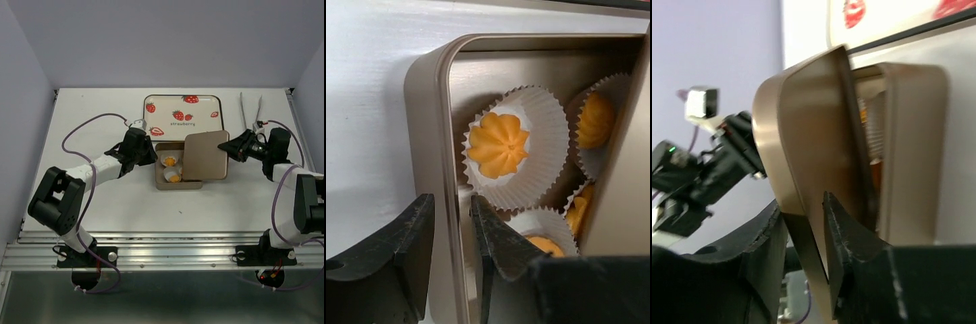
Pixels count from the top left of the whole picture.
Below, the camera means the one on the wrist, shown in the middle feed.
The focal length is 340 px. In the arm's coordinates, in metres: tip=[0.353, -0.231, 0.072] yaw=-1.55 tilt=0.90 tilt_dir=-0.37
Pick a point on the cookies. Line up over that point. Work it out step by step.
Cookies: at (498, 144)
Spot straight below the gripper: (447, 198)
Gap right in the picture ≈ 0.052 m
Gap up in the picture ≈ 0.022 m
Picture right, in the arm's axes = (cos(yaw), sin(yaw)) = (cos(-1.55), sin(-1.55)) = (0.021, -1.000)
Picture up, in the arm's axes = (-sin(yaw), cos(yaw)) = (1.000, 0.021)
Move = gap right × picture right + gap up × picture up = 0.052 × (0.021, -1.000) + 0.022 × (1.000, 0.021) = (0.023, -0.052) m
Target = tip + move = (0.353, -0.231) + (0.023, -0.052) = (0.376, -0.283) m
Length of the move = √(0.023² + (-0.052)²) = 0.057 m
Lined up before the move (within 0.02 m)? 0.057 ≥ 0.02, so no
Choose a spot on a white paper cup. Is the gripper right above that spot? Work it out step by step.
White paper cup: at (544, 137)
Spot straight below the gripper: (447, 198)
Gap right in the picture ≈ 0.088 m
Gap up in the picture ≈ 0.026 m
Picture right, in the arm's axes = (cos(yaw), sin(yaw)) = (cos(-1.55), sin(-1.55)) = (0.021, -1.000)
Picture up, in the arm's axes = (-sin(yaw), cos(yaw)) = (1.000, 0.021)
Move = gap right × picture right + gap up × picture up = 0.088 × (0.021, -1.000) + 0.026 × (1.000, 0.021) = (0.028, -0.087) m
Target = tip + move = (0.353, -0.231) + (0.028, -0.087) = (0.381, -0.318) m
Length of the move = √(0.028² + (-0.087)²) = 0.091 m
Lined up (within 0.02 m)? 0.091 ≥ 0.02, so no
